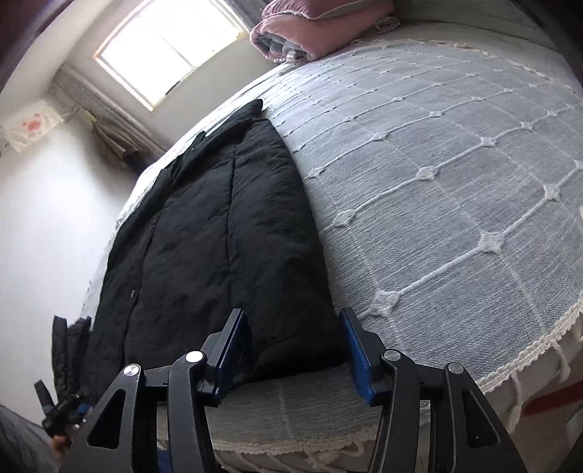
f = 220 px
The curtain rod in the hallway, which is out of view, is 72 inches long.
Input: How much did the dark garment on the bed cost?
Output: Can't tell from the photo.
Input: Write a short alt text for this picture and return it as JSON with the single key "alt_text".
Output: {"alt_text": "Black gripper fingers in front of a dark garment lying on a grey patterned bedspread, beneath a skylight"}
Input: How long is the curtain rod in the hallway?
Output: The curtain rod in the hallway is 72 inches long.
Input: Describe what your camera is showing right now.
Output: A dark garment is laid out along the edge of a bed with a grey, diamond-patterned cover, with pink bedding at the far end, a bright skylight above, and black gripper fingers in the foreground.
Input: From the camera's point of view, which is nearer: the surface at (x=426, y=354) or the surface at (x=342, y=237)?
Output: The surface at (x=426, y=354)
Input: Which sits closer to the camera, the grey bedspread @ (x=455, y=189) or the surface at (x=335, y=152), in this frame?
Output: The grey bedspread @ (x=455, y=189)
